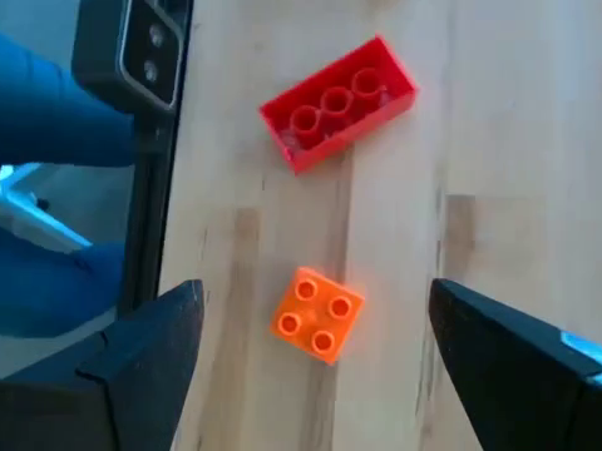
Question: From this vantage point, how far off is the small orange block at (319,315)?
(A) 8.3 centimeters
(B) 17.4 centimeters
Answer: B

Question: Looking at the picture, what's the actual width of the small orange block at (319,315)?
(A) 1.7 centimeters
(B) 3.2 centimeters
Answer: B

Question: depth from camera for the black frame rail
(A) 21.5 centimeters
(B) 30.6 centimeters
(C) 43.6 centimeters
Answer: A

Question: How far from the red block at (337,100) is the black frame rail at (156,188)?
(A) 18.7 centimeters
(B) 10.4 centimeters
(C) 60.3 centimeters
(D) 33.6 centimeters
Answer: B

